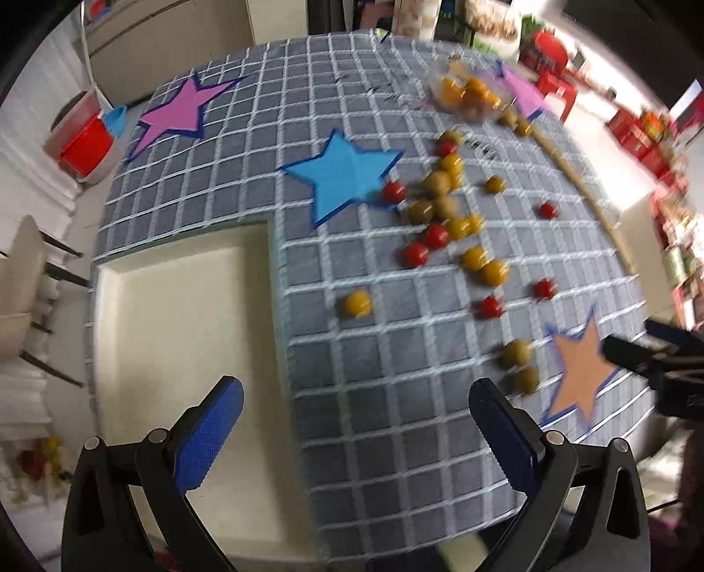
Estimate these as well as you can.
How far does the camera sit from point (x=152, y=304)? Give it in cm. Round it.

21 cm

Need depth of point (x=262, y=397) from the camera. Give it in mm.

202 mm

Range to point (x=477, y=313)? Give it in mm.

228 mm

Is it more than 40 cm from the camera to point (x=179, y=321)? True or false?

False

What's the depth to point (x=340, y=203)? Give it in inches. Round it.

10 in

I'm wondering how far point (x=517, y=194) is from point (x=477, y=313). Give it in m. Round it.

0.16 m

